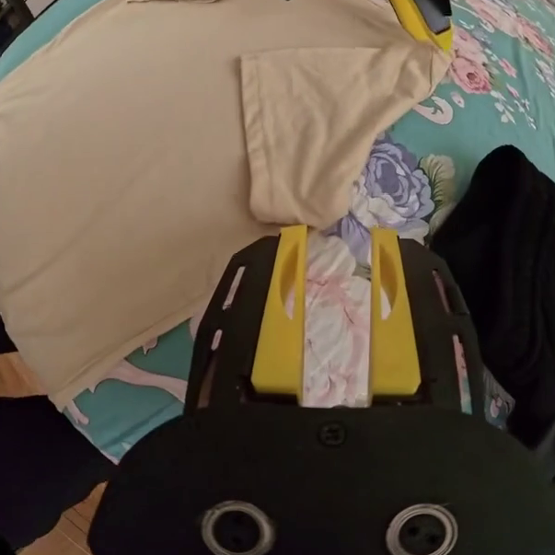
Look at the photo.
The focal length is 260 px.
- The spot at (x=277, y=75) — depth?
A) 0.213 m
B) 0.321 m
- A) 0.213 m
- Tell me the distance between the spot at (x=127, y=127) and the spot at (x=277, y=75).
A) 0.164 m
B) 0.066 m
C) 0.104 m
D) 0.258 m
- A) 0.164 m
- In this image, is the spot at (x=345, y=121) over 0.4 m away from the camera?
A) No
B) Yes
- A) No
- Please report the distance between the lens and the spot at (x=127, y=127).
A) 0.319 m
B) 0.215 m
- B) 0.215 m
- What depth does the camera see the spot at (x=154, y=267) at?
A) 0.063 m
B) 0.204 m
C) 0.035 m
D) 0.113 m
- B) 0.204 m
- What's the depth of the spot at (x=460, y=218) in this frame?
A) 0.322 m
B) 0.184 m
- B) 0.184 m
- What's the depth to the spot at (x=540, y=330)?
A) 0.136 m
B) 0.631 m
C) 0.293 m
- A) 0.136 m
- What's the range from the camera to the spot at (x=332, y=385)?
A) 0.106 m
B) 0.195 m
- B) 0.195 m
